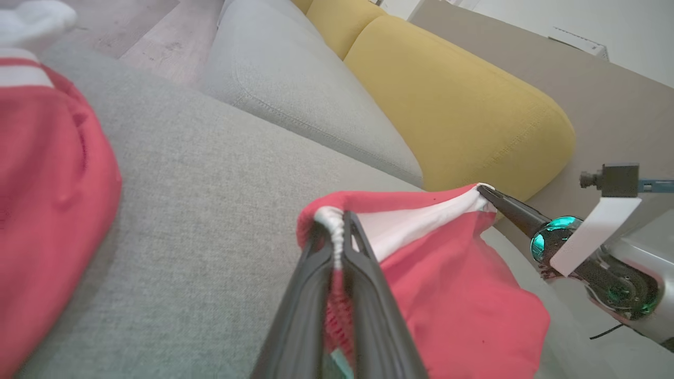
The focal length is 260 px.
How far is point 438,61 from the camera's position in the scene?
87.5 centimetres

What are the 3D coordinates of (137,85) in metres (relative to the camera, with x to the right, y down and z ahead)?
(-0.164, -0.095, 0.205)

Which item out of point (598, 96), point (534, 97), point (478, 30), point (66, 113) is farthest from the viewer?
point (478, 30)

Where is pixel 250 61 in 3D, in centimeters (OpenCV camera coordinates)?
(-17.7, -28.7, 52.2)

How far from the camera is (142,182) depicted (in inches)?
5.64

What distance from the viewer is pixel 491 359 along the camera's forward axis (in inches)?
6.89

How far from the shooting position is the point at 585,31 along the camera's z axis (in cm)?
100.9

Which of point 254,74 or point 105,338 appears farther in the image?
point 254,74

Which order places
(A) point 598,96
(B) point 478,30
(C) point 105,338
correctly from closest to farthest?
(C) point 105,338 < (A) point 598,96 < (B) point 478,30

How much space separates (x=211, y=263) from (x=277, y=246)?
0.139 ft

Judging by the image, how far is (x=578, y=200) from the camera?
0.724 m

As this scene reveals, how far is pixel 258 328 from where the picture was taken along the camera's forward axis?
0.411 feet

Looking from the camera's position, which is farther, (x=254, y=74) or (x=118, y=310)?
(x=254, y=74)

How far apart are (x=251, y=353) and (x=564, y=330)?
490 mm

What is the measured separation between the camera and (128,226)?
123 mm

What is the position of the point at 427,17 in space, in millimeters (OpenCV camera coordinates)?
(519, -1055, 1447)

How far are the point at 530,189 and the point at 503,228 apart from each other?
0.512 feet

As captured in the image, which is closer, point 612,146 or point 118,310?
point 118,310

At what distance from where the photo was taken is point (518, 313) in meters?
0.225

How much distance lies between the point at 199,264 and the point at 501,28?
1417 mm

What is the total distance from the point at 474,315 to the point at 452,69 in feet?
2.784

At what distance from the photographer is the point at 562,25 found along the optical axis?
109.1 cm

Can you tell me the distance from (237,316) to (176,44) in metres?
1.507
